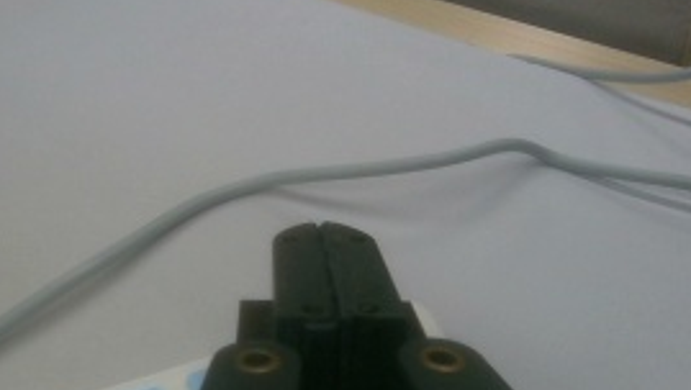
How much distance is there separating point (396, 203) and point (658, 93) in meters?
0.214

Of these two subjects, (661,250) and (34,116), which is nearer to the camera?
(661,250)

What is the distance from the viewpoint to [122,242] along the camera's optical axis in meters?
0.244

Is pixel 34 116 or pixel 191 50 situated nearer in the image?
pixel 34 116

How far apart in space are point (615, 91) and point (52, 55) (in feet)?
1.215

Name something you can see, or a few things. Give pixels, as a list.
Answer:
- cable [111,252]

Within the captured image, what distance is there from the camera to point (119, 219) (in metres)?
0.261

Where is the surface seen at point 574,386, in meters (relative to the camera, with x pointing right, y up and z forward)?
(0.088, -0.075, 0.227)

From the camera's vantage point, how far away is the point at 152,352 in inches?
8.37

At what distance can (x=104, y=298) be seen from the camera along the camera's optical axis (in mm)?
227

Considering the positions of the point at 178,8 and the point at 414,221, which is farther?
the point at 178,8

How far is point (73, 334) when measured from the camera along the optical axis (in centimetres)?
21.3

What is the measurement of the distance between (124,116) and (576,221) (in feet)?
0.829

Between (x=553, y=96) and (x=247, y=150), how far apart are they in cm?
20.0

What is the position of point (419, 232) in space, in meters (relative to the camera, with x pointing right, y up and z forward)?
(0.035, -0.018, 0.278)

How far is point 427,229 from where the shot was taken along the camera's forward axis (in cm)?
27.9

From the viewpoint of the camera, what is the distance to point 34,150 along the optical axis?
0.292 m

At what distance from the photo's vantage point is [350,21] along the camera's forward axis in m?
0.425
